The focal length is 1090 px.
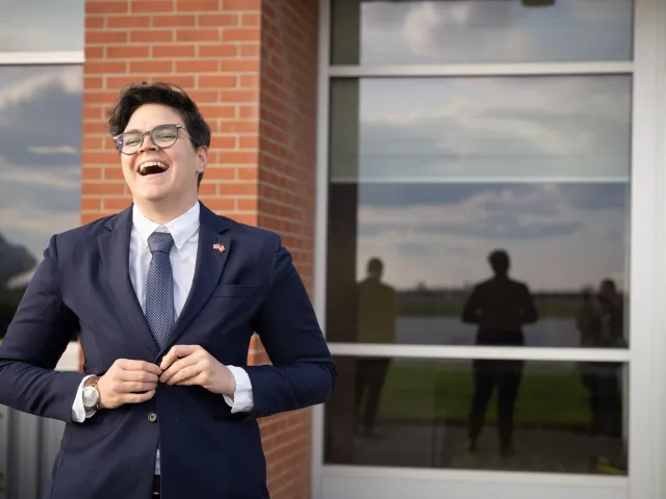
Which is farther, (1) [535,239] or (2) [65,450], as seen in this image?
(1) [535,239]

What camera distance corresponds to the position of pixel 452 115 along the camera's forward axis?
6482mm

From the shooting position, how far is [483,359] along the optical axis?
6370 mm

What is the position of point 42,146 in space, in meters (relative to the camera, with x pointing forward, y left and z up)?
(6.59, 1.76, 0.63)

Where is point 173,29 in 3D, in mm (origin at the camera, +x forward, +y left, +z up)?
(5537, 813, 1120)

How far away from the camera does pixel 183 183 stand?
2.71 meters

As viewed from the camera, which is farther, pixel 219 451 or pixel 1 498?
pixel 1 498

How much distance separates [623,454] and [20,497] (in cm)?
355

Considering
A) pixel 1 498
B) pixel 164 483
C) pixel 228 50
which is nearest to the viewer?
pixel 164 483

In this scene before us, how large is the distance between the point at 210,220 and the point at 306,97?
3644 millimetres

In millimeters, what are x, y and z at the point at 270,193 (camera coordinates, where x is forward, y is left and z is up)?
(5627, 325, 288)

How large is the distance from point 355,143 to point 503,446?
1992 millimetres

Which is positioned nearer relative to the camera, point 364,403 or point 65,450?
point 65,450

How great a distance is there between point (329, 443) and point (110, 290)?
4114 mm

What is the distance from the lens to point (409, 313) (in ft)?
21.2

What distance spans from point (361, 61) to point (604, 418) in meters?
2.54

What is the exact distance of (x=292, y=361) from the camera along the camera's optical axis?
282 cm

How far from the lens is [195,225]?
280 cm

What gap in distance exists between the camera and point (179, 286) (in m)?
2.70

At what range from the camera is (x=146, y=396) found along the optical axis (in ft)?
8.17

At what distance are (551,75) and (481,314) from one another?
1.46 meters

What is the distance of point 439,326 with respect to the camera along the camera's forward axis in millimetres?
6403

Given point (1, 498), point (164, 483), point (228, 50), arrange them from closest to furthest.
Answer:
point (164, 483) < point (228, 50) < point (1, 498)
